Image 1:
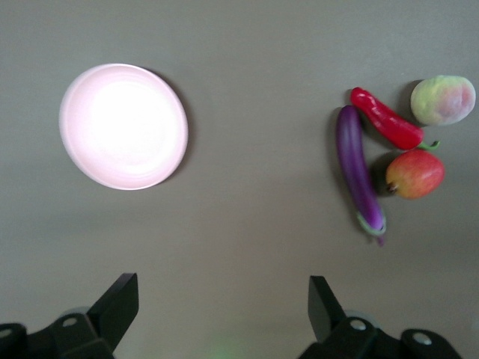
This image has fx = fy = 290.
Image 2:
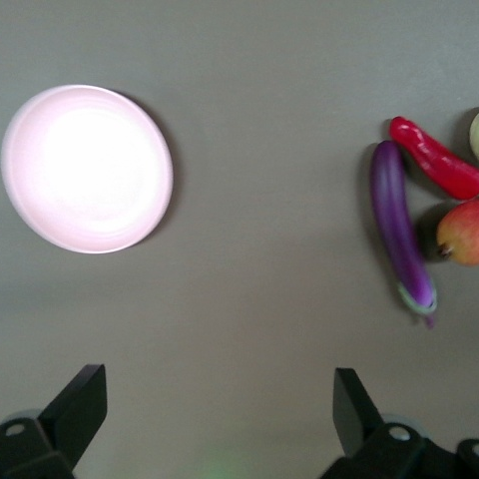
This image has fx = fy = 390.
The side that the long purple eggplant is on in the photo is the right.
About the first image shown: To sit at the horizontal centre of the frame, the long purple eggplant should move left.
